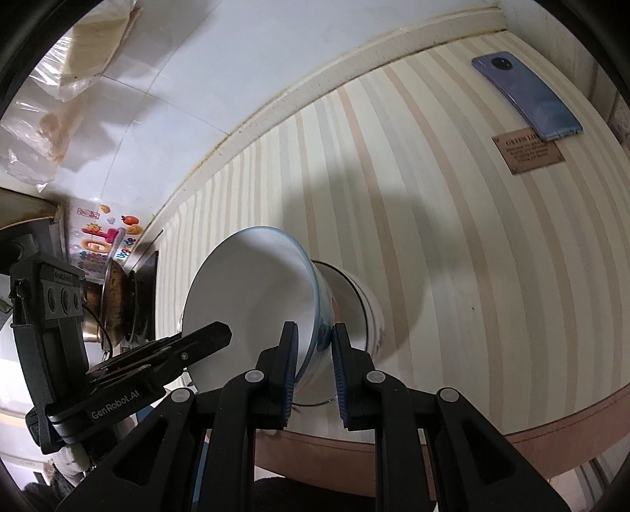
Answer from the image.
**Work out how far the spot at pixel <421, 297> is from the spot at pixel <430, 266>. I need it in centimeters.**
Approximately 2.9 cm.

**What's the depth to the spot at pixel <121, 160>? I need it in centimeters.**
Somewhere near 35.6 cm.

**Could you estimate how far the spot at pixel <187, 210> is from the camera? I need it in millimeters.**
Its depth is about 535 mm.

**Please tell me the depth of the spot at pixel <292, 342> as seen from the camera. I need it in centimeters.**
Approximately 10.1 cm.

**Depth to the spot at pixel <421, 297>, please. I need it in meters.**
Approximately 0.199 m.

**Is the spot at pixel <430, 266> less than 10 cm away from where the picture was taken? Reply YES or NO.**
NO

